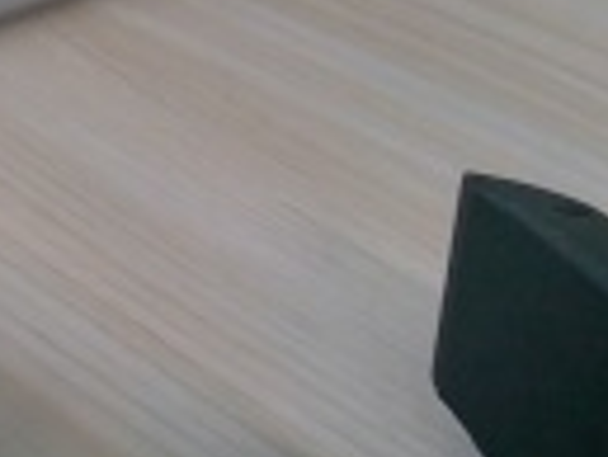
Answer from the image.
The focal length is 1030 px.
How much distance lies between the surface at <544, 200> and the surface at <200, 374>, point to point? Answer in inches. Answer in JSON.
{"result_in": 1.9}
How much distance lies between the surface at <77, 322> and the surface at <285, 336>, point to point? Answer in inches. Answer in JSON.
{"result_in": 1.0}
How much distance lies between the surface at <365, 421> and the surface at <539, 214>, point to point? Answer in inches. Answer in JSON.
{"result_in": 1.8}
distance camera the surface at <77, 322>
Answer in inches. Answer in JSON.
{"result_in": 5.0}
